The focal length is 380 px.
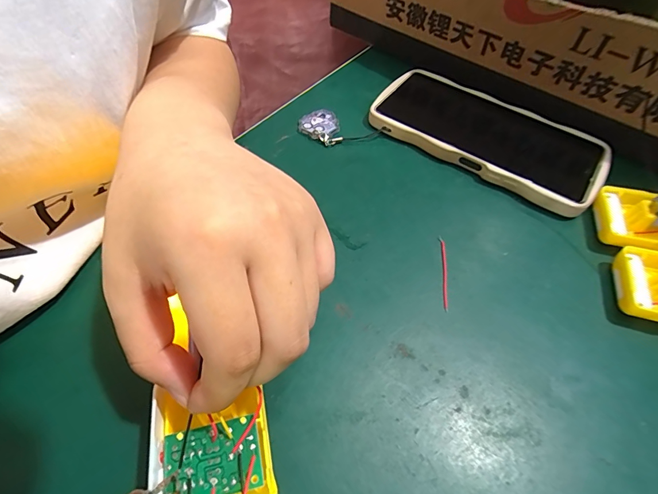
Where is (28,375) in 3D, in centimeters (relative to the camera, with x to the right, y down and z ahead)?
(-14.3, 6.1, 17.9)

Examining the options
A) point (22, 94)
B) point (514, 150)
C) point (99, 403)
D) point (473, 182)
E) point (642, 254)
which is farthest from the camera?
point (514, 150)

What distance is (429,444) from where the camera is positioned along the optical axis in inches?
6.72

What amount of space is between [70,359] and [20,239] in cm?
6.5

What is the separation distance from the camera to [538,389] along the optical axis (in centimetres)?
18.9

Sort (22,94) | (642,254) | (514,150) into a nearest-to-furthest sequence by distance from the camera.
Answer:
(22,94) < (642,254) < (514,150)

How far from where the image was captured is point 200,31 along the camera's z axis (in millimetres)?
274

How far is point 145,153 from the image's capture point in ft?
0.468

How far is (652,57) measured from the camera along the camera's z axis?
0.231 meters

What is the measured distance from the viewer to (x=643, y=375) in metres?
0.191

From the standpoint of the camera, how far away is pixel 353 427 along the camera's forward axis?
0.573 ft

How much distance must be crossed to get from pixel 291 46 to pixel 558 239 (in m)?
0.351

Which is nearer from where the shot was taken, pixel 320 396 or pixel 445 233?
pixel 320 396

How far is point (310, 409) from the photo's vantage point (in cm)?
17.8

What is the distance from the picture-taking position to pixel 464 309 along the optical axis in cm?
21.4

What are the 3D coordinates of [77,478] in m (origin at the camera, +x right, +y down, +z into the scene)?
(-0.106, 0.097, 0.158)

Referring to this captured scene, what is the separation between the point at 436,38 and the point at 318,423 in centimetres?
30.7

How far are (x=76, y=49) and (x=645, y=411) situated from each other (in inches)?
11.94

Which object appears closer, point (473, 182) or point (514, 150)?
point (473, 182)

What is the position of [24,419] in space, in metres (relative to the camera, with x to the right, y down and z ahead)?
(-0.137, 0.078, 0.169)

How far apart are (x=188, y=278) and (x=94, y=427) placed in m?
0.114

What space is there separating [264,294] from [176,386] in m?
0.051

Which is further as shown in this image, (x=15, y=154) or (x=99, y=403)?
(x=99, y=403)
